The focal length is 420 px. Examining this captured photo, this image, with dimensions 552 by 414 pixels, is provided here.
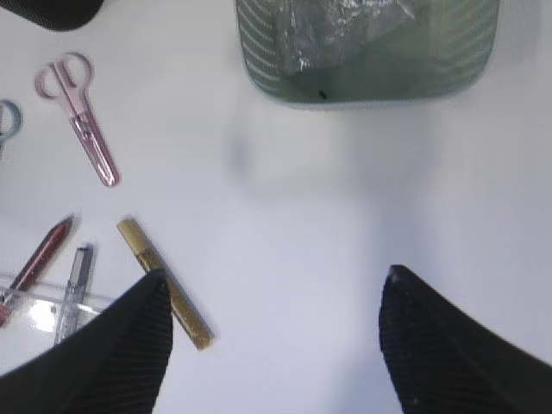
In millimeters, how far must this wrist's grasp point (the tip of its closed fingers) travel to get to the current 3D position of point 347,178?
232

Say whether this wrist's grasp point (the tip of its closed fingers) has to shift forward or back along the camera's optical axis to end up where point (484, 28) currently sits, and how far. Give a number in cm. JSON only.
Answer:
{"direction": "forward", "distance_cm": 13.5}

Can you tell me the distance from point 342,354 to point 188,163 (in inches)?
8.07

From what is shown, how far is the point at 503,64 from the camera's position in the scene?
1.061ft

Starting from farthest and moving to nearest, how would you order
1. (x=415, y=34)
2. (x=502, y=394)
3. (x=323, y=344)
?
(x=323, y=344) > (x=415, y=34) > (x=502, y=394)

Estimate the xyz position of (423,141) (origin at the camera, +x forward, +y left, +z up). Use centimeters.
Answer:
(33.4, -11.5, 3.8)

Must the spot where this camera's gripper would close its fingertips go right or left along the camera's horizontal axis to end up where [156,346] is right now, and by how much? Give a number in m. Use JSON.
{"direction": "left", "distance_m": 0.028}

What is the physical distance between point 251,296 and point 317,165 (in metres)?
0.124

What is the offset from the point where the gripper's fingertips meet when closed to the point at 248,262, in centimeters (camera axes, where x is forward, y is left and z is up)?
(23.6, 2.3, -3.6)

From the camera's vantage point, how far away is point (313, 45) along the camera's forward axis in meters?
0.308

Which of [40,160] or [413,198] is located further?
[40,160]

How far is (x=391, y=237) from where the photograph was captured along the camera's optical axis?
1.115 ft

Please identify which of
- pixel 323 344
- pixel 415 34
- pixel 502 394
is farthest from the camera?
pixel 323 344

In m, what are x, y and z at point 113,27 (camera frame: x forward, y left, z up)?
(0.366, 0.140, 0.140)

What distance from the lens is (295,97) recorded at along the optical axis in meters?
0.307

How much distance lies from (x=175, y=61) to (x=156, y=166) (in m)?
0.090

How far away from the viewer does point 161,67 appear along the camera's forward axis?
361 mm

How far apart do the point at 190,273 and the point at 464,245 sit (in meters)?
0.225

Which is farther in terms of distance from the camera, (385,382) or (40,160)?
(40,160)

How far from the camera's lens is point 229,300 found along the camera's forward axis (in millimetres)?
361

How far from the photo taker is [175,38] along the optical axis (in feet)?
1.177

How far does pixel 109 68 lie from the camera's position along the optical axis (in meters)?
0.368

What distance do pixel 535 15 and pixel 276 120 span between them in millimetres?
209

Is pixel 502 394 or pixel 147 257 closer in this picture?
pixel 502 394

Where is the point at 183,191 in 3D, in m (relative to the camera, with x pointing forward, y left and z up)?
(0.363, 0.080, -0.001)

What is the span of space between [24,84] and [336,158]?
0.283 m

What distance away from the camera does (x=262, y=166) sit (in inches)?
13.87
